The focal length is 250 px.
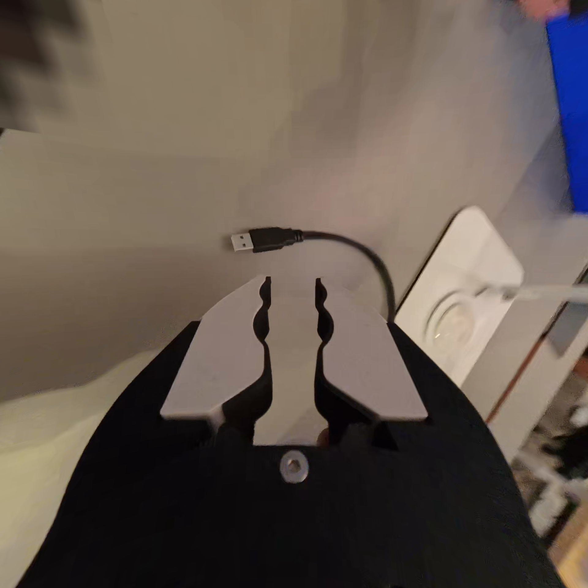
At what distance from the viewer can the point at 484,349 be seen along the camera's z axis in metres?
0.33

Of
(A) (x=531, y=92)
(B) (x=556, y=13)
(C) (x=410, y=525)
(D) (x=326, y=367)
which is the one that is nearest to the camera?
(C) (x=410, y=525)

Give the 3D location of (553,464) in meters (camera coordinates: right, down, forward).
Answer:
(2.869, 1.884, 2.727)

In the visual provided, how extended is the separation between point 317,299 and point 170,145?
0.13m

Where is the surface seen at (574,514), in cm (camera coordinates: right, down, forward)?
(15.8, 12.5, 13.9)

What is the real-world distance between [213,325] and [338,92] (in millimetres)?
187

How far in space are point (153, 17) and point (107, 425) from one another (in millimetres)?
194

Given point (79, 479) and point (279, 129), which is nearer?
point (79, 479)

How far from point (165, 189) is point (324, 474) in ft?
0.54

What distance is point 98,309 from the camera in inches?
6.00

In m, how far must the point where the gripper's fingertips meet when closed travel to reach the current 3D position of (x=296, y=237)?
0.05

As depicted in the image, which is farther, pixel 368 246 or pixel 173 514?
pixel 368 246

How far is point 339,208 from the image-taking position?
0.651 feet

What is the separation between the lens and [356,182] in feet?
0.65

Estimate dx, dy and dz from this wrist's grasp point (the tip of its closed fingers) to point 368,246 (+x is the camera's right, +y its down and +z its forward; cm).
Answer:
(6.6, -3.4, 7.3)

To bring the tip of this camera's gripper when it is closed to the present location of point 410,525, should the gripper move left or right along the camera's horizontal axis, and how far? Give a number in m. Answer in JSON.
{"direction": "right", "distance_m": 0.020}

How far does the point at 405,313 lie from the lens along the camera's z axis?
0.25m

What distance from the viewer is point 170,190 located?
5.98 inches

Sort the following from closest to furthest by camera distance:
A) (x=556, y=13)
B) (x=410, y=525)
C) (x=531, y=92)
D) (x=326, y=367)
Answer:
(x=410, y=525) → (x=326, y=367) → (x=556, y=13) → (x=531, y=92)

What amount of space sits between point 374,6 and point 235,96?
0.397 feet

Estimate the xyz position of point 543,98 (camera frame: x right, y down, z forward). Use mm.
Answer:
(258, -202, 256)

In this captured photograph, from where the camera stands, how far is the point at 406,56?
0.619 feet

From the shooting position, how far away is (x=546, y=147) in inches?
10.89

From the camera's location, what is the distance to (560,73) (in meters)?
0.25

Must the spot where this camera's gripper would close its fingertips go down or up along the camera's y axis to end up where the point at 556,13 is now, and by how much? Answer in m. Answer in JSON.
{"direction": "up", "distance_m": 0.164}

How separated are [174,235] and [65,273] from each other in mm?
63

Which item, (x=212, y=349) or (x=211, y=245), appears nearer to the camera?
(x=212, y=349)
